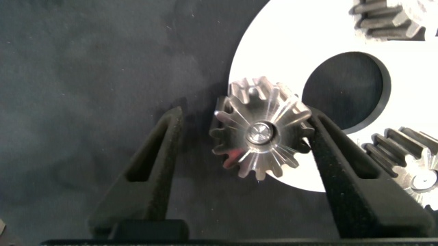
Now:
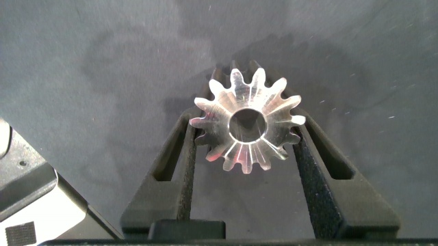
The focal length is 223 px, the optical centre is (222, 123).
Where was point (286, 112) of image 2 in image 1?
moved
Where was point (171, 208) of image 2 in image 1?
on the gripper
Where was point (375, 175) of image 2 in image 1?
out of view
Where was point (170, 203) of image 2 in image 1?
on the gripper
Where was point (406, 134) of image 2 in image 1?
out of view
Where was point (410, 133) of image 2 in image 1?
out of view
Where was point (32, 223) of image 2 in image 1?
out of view
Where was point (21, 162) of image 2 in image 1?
out of view
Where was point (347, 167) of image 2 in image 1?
on the gripper
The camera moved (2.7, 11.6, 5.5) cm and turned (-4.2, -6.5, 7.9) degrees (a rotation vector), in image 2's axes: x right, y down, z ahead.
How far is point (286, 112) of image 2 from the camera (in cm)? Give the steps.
Same point in image 1: it moved, so can't triangulate
Depth ≈ 9.5 cm
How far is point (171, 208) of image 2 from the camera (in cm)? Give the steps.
Same point in image 1: it moves with the camera, so can't triangulate
Depth ≈ 6.6 cm
